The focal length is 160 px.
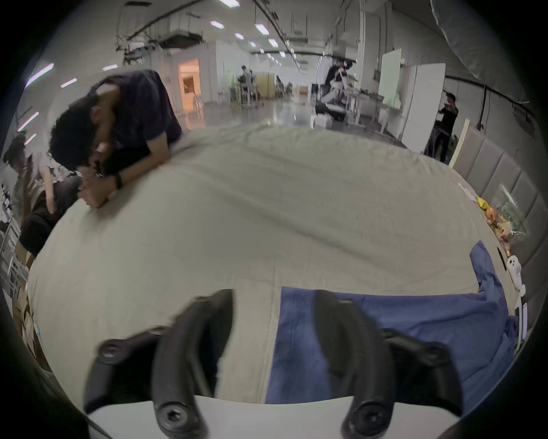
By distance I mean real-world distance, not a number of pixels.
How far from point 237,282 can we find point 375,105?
207.86 inches

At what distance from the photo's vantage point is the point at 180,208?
0.259 meters

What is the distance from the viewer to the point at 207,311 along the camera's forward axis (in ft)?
0.246

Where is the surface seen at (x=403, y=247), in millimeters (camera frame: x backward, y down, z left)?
(-202, 43, -204)

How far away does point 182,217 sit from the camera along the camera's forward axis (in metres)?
0.244

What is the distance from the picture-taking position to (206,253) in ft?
0.650

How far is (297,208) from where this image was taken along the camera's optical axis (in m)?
0.259

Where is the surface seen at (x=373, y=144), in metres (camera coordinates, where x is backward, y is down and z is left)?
(-0.557, -0.319, -0.420)

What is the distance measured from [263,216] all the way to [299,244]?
71 millimetres

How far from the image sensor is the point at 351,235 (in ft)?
0.722

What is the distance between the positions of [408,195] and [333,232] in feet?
0.850

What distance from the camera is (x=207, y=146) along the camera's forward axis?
475mm

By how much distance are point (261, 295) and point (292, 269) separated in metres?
0.048

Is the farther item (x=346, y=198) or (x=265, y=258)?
(x=346, y=198)

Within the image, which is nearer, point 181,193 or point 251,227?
point 251,227

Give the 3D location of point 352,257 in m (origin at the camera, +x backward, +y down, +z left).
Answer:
(-0.194, 0.049, -0.102)

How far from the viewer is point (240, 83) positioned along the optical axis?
4091 millimetres

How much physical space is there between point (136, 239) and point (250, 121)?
3.325m

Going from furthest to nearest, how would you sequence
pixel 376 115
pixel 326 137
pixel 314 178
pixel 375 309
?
1. pixel 376 115
2. pixel 326 137
3. pixel 314 178
4. pixel 375 309

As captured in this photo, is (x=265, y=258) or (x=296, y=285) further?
(x=265, y=258)

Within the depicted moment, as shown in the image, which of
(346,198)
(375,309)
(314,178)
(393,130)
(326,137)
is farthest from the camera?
(393,130)

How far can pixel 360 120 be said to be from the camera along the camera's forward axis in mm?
3469

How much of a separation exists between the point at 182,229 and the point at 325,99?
13.176 ft
